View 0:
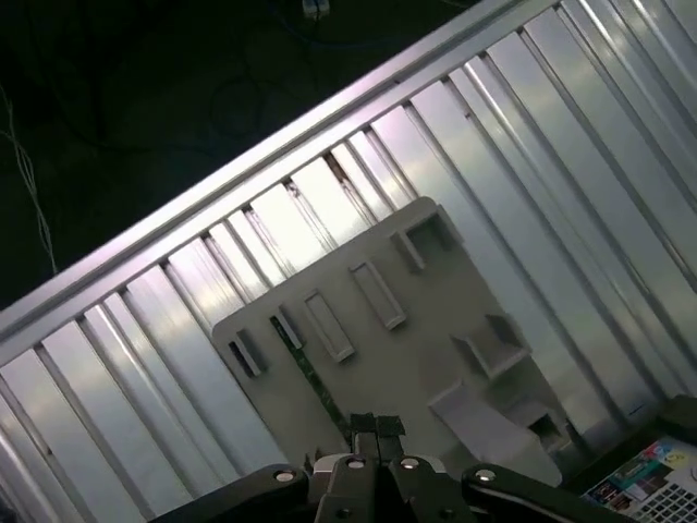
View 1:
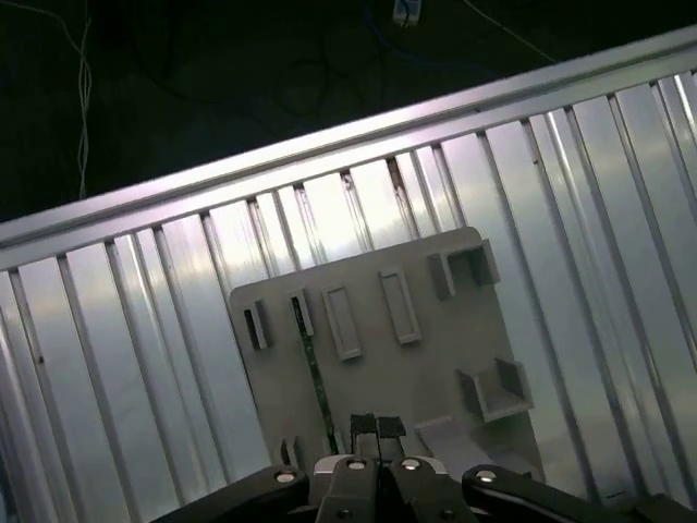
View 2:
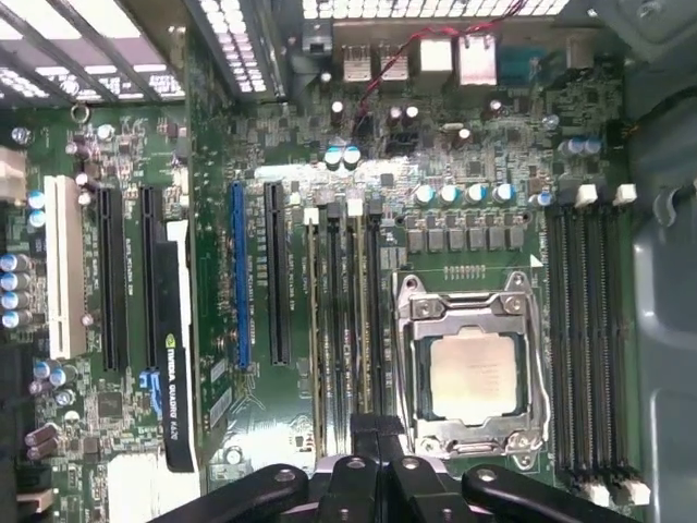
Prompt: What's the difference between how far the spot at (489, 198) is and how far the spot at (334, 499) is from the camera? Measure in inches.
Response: 4.9in.

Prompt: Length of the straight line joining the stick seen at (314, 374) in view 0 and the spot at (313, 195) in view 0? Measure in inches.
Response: 5.6in.

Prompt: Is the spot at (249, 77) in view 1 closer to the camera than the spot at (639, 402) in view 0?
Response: No.

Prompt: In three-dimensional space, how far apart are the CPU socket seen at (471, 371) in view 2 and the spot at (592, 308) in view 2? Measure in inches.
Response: 2.9in.

